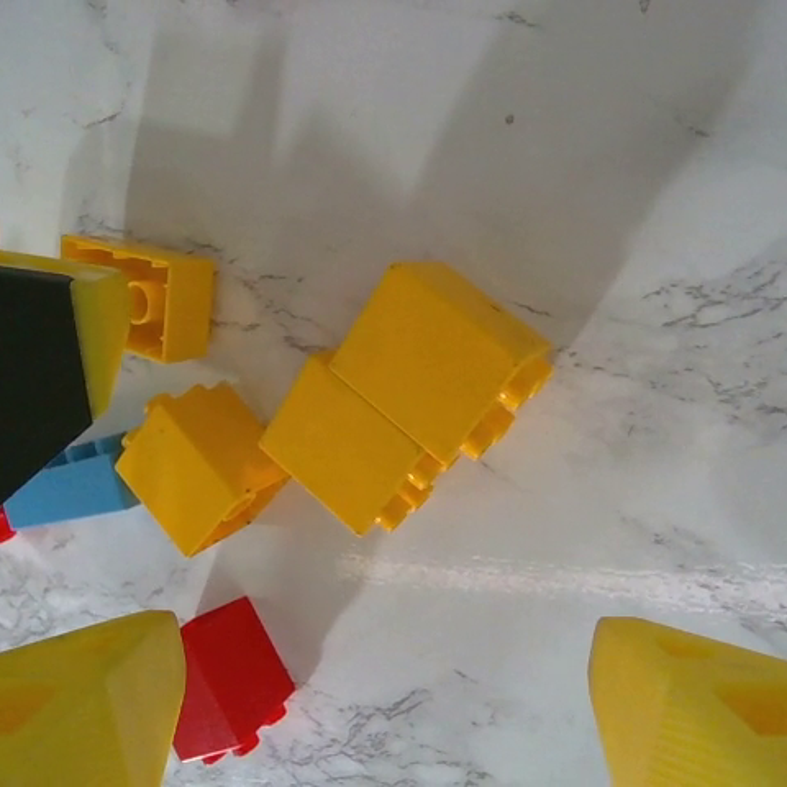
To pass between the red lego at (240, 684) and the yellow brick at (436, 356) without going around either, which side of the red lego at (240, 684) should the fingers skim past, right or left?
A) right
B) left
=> A
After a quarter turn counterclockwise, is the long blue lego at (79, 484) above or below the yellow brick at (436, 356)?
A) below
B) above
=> A
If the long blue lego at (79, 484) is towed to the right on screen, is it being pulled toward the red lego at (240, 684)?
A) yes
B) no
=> A
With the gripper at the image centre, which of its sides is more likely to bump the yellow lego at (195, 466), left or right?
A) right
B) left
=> B
